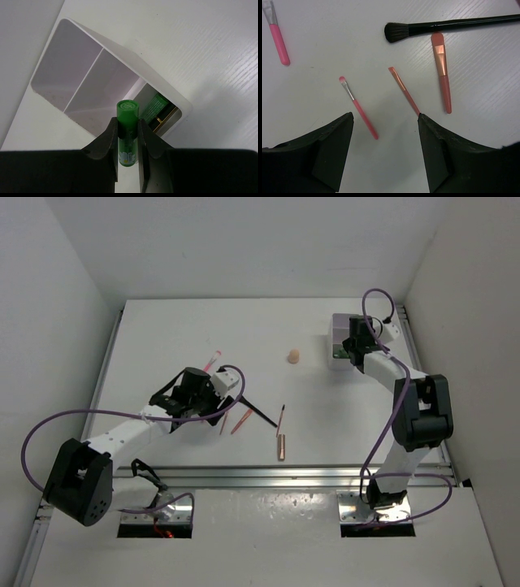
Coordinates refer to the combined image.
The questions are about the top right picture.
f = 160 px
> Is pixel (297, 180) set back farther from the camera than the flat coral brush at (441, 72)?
no
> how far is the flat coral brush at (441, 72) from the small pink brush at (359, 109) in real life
12.5 cm
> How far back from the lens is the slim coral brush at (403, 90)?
21.8 cm
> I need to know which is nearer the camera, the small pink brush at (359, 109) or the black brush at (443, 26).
the black brush
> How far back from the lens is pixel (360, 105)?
23.1 cm
